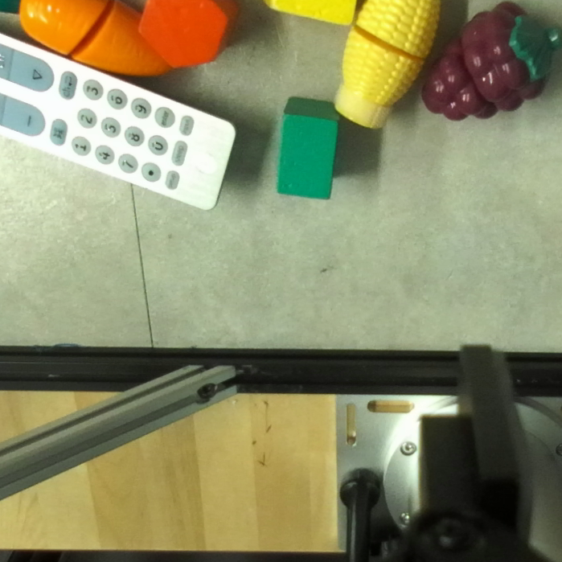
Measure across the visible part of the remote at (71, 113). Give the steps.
Real size ≈ 4.7 cm
Edge pixels: (56, 155), (90, 67)
Apparent size = √((90 − 56)² + (155 − 67)²) = 94 px
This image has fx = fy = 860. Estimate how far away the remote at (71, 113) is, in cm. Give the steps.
Distance from the camera = focal length × real size ÷ apparent size = 860 × 4.7 ÷ 94 = 43.0 cm
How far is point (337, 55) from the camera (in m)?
0.43
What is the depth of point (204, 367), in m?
0.50
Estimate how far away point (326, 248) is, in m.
0.48
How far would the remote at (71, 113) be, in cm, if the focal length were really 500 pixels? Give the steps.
Distance from the camera = focal length × real size ÷ apparent size = 500 × 4.7 ÷ 94 = 25.0 cm
